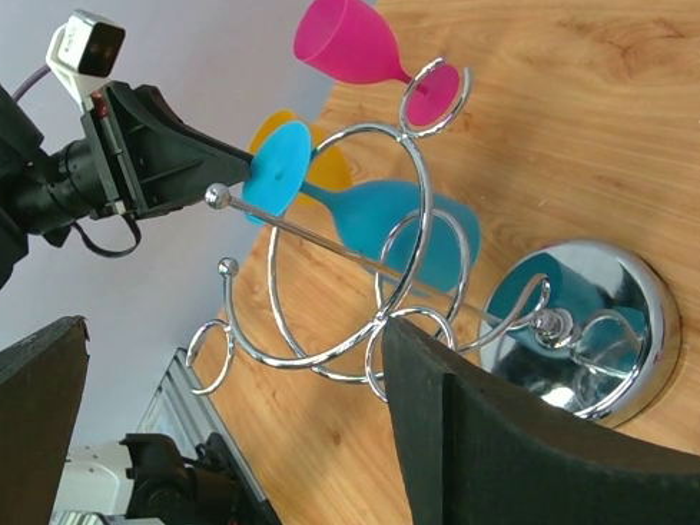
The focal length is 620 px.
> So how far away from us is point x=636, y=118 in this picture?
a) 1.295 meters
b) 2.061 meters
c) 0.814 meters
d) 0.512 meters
d) 0.512 meters
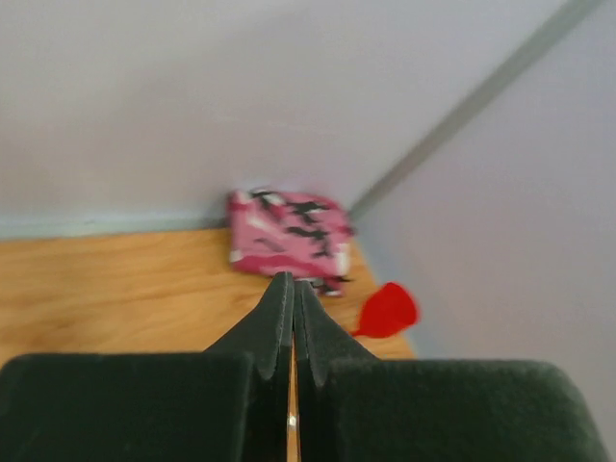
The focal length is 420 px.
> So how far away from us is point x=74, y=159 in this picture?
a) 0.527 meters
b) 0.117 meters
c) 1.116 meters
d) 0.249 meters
a) 0.527 meters
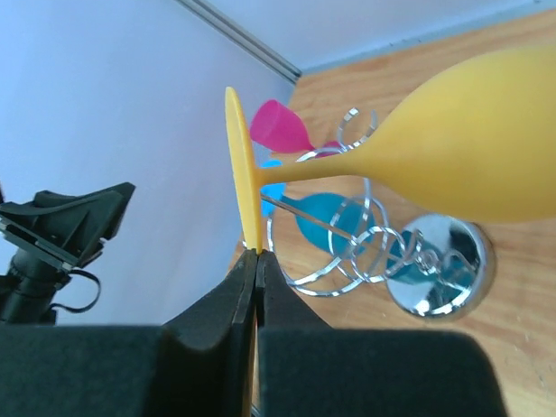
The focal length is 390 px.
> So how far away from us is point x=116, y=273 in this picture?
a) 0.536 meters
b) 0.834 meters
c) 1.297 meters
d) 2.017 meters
b) 0.834 meters
